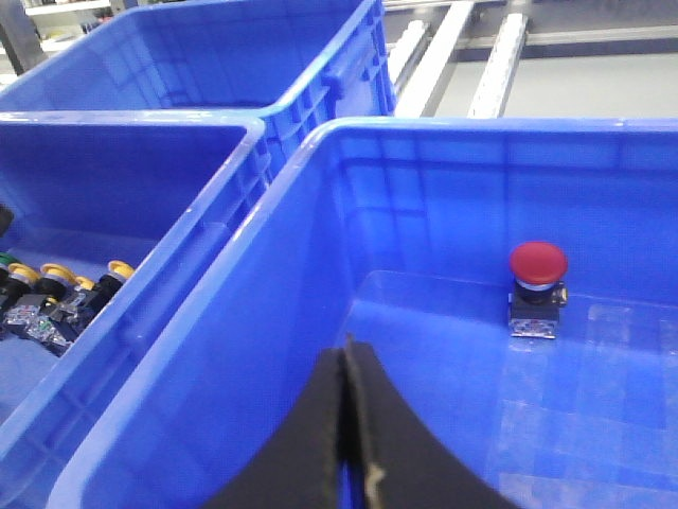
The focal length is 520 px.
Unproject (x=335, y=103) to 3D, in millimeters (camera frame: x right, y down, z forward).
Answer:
(0, -144, 542)

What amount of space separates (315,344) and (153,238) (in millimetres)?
276

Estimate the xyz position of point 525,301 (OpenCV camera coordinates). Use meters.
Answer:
(0.143, 0.045, 0.394)

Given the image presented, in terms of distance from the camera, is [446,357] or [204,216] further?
[446,357]

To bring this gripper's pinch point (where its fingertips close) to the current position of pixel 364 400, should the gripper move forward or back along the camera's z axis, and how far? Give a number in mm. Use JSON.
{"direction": "back", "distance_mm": 28}

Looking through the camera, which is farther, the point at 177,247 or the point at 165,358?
the point at 177,247

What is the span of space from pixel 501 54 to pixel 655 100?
0.762ft

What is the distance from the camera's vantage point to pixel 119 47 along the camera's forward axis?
767mm

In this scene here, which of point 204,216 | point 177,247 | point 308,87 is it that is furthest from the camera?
point 308,87

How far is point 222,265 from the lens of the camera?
0.312 m

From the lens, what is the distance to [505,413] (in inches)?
14.95

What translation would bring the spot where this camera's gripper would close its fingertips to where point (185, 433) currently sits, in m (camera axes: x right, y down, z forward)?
(-0.084, 0.071, 0.167)

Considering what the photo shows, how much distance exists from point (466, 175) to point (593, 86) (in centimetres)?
56.0

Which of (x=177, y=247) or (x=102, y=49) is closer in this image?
(x=177, y=247)

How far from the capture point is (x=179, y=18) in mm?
759

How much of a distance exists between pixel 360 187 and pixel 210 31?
45.4 cm

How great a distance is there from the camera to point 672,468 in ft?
1.082

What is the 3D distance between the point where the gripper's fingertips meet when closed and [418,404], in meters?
0.302

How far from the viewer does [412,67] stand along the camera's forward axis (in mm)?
915

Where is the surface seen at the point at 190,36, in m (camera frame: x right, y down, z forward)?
(-0.214, -0.303, 0.775)

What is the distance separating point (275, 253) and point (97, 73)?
0.538 metres

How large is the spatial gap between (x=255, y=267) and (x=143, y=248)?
31.3 centimetres

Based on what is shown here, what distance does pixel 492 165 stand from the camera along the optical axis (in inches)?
14.98

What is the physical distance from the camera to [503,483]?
346 mm

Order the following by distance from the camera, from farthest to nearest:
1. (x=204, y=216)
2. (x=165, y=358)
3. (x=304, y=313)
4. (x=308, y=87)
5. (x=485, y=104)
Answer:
1. (x=485, y=104)
2. (x=308, y=87)
3. (x=304, y=313)
4. (x=204, y=216)
5. (x=165, y=358)

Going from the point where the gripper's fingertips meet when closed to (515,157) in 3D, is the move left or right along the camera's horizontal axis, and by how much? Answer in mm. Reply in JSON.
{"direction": "right", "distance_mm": 124}

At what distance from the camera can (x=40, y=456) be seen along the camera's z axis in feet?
0.878
